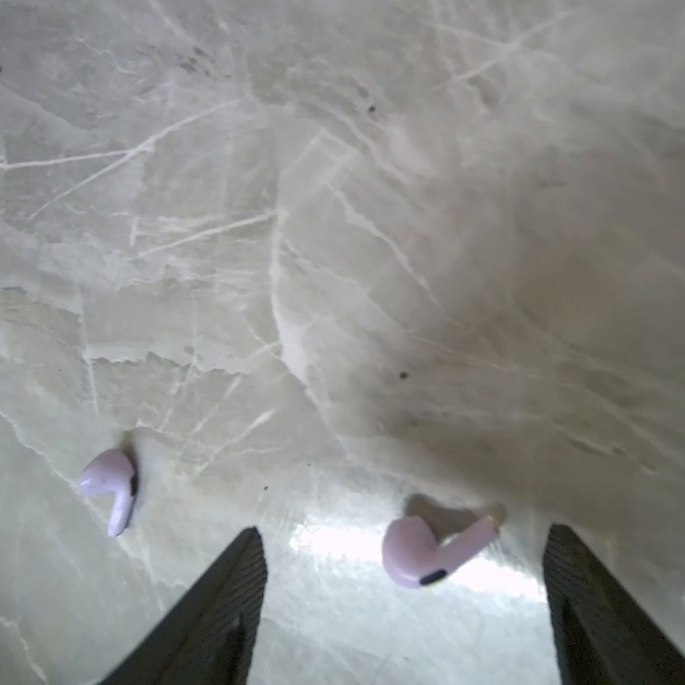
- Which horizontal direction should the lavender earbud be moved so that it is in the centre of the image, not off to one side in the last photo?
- right
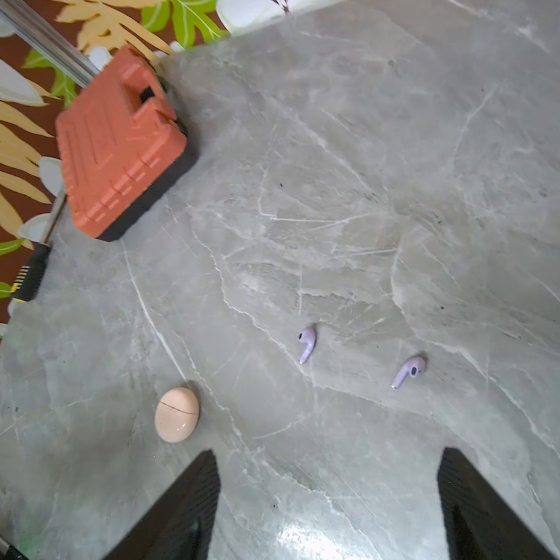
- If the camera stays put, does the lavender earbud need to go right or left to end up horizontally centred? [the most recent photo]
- left
